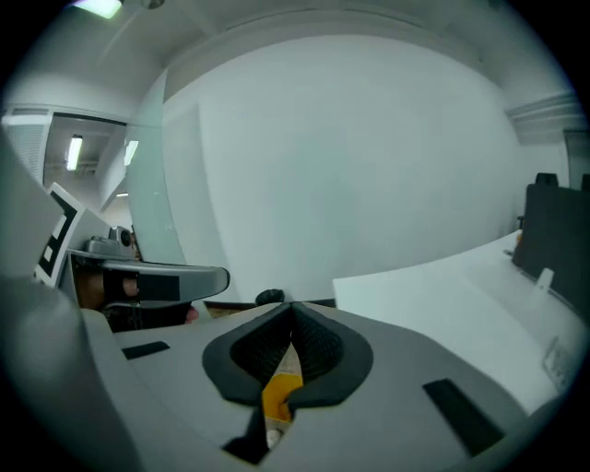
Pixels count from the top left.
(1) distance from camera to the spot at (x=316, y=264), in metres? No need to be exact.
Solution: From the viewpoint of this photo, the spot at (x=316, y=264) is 1.12 metres away.
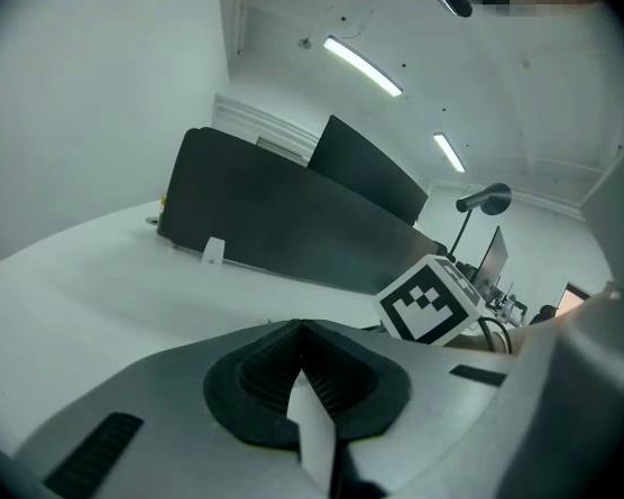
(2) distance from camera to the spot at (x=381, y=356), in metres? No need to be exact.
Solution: From the viewpoint of this photo, the spot at (x=381, y=356) is 0.06 metres away.
